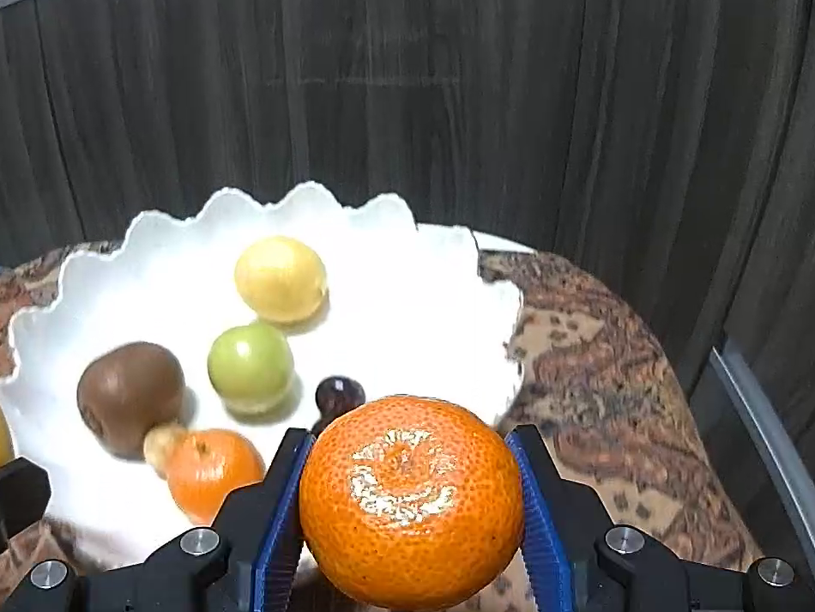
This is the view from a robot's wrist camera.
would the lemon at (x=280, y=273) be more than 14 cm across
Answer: no
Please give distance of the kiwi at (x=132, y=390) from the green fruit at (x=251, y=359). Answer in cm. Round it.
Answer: 6 cm
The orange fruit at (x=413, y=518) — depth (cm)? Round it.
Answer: 9 cm
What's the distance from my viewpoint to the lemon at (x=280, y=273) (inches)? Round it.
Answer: 12 in
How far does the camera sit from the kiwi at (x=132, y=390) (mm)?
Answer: 234 mm
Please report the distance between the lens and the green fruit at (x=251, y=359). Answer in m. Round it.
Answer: 0.26 m
